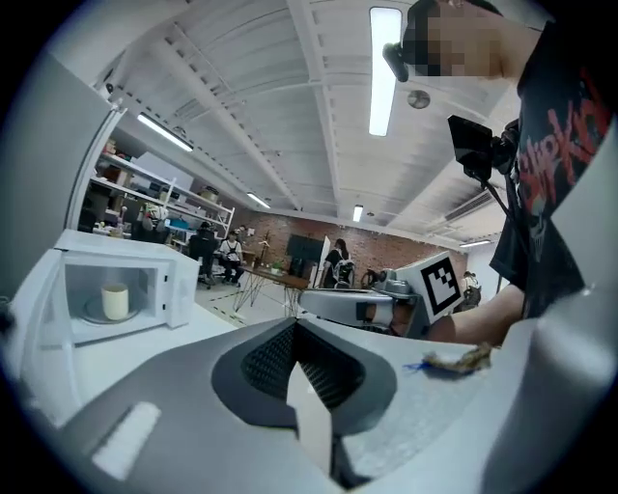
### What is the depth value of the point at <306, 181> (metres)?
3.510 m

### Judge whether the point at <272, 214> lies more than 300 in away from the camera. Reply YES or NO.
NO

